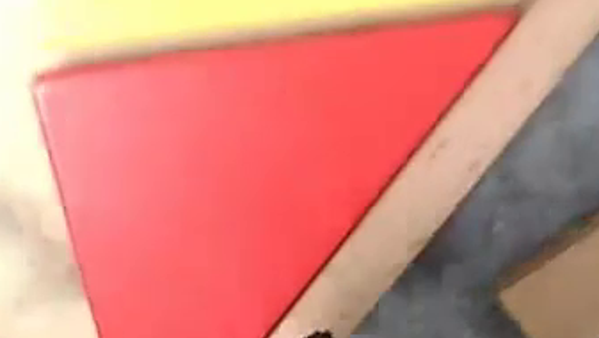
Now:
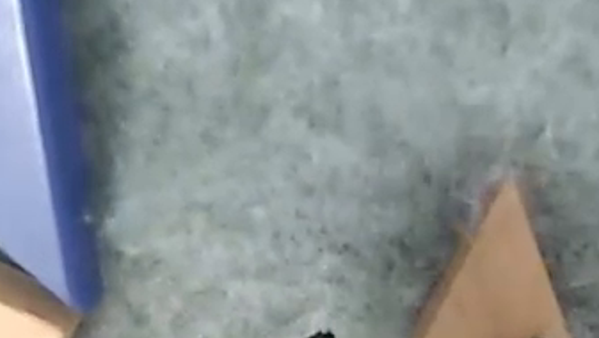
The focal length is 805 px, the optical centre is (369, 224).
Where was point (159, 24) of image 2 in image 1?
out of view
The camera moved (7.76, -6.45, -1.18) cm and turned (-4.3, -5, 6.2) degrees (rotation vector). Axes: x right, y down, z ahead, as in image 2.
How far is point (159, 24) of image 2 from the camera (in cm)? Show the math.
In image 1: out of view, so can't triangulate
Depth ≈ 10.7 cm
